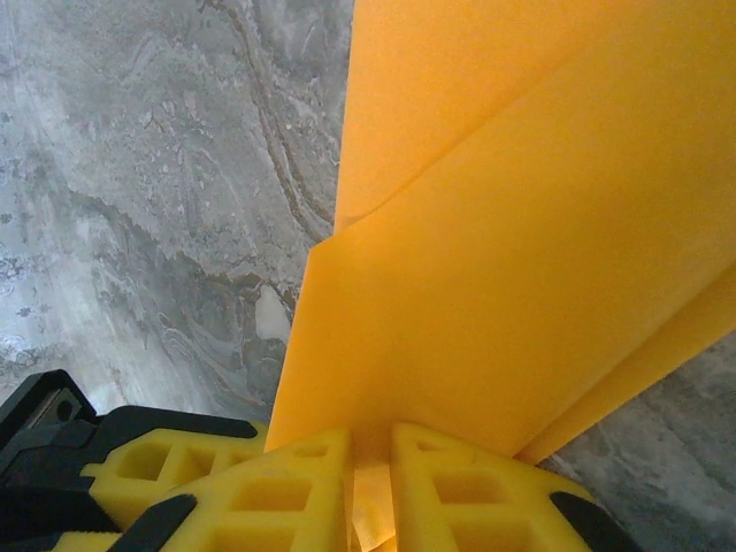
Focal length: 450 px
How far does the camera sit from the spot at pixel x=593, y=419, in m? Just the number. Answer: 0.065
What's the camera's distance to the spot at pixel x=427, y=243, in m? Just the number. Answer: 0.077
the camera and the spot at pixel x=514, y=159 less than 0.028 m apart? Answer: Nope
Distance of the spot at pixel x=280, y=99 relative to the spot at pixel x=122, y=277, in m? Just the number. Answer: 0.176
